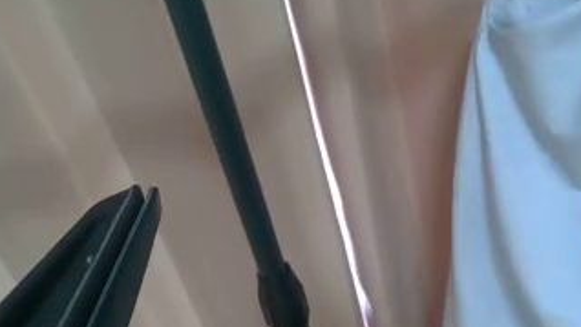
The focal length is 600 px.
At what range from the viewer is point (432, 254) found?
2.662ft

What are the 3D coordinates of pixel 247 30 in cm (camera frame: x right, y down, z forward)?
(-4.1, -13.0, 60.8)

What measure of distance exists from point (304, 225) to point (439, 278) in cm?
24.0

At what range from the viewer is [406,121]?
2.293 ft

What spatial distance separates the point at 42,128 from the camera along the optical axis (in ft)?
2.036

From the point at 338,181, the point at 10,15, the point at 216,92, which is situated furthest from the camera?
the point at 338,181

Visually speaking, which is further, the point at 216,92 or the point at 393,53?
the point at 393,53

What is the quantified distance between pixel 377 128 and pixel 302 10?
0.545ft

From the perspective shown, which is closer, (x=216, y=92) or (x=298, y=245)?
(x=216, y=92)

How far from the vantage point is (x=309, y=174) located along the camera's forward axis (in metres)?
0.700

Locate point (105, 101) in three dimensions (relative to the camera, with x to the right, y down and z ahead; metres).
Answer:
(-0.182, -0.060, 0.609)

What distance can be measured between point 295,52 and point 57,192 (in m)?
0.296

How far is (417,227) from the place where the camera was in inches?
30.75

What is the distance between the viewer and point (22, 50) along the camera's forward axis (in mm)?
576

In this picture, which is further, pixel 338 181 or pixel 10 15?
pixel 338 181

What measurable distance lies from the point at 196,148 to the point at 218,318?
0.249 m

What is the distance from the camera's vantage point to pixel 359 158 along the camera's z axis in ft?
2.306

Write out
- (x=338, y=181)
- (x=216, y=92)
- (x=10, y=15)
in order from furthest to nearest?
(x=338, y=181)
(x=10, y=15)
(x=216, y=92)

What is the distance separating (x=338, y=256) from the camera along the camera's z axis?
76.9 cm

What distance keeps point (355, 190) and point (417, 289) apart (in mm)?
213

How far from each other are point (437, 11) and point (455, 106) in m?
0.118

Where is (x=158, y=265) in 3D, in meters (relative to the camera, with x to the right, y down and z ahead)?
(-0.159, 0.124, 0.720)

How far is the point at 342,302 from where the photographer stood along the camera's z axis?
31.94 inches
